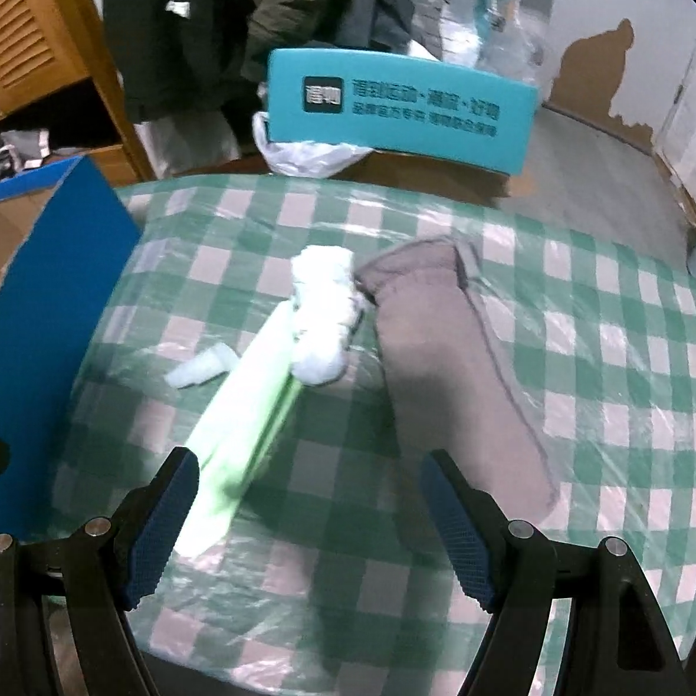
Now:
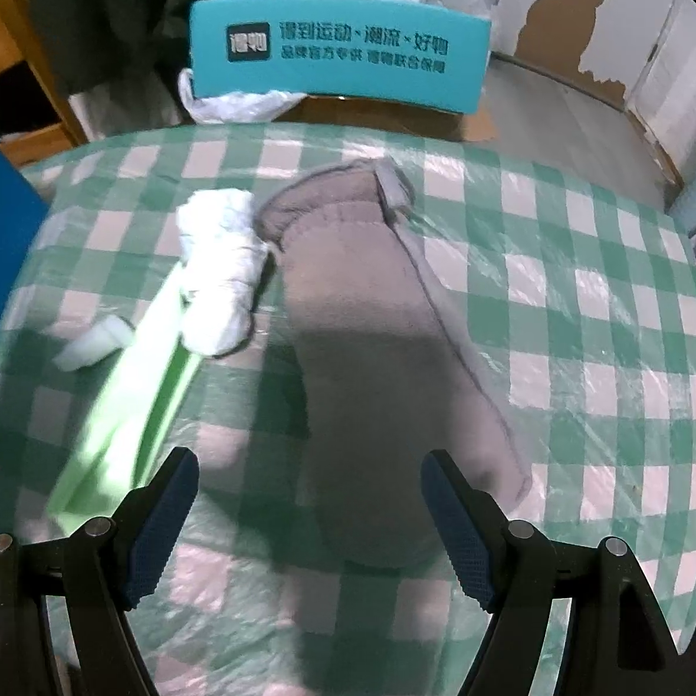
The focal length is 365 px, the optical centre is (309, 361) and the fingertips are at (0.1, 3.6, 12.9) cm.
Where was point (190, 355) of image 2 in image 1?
[293, 382]
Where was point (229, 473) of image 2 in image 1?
[321, 482]
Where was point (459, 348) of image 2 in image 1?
[509, 388]
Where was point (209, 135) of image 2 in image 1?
[300, 188]
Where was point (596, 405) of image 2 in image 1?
[612, 437]
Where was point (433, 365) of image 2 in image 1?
[489, 401]
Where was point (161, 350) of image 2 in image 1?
[267, 377]
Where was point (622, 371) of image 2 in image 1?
[634, 409]
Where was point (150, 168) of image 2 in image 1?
[245, 212]
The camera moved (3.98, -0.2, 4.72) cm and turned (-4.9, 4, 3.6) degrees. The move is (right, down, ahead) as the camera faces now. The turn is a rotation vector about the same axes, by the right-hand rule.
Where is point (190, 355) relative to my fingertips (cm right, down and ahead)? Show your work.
Match in image 1: (293, 382)
Lens distortion: small
With the camera's turn undone = (293, 382) rotated by (4.9, -4, -3.6) degrees = (268, 353)
Disparity in x = 268 − 190 = 78 px
Pixels from centre = 268 − 309 = -41 px
Depth = (focal length × move right − pixels from centre × move ahead) ÷ disparity = (365 × 3.98 − (-41) × 4.72) ÷ 78 = (1452.7 − (-193.52)) ÷ 78 = 1646.22 ÷ 78 = 21.1 cm
Right of the camera ≈ -7.1 cm
Down from the camera ≈ -0.4 cm
From the fingertips = (right, down, depth) − fingertips = (-7.1, -0.4, 21.1) − (0.1, 3.6, 12.9) = (-7.2, -4.0, 8.2) cm
Would closing now pinch that exact spot? no
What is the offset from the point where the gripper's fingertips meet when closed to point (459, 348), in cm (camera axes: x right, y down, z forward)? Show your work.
Match in image 1: (509, 388)
Lens distortion: too large to triangulate
Estimated depth ≈ 17.4 cm
Right of the camera ≈ 7.6 cm
Down from the camera ≈ -0.7 cm
From the fingertips = (right, down, depth) − fingertips = (7.6, -0.7, 17.4) − (0.1, 3.6, 12.9) = (7.5, -4.3, 4.5) cm
Would closing now pinch that exact spot? no
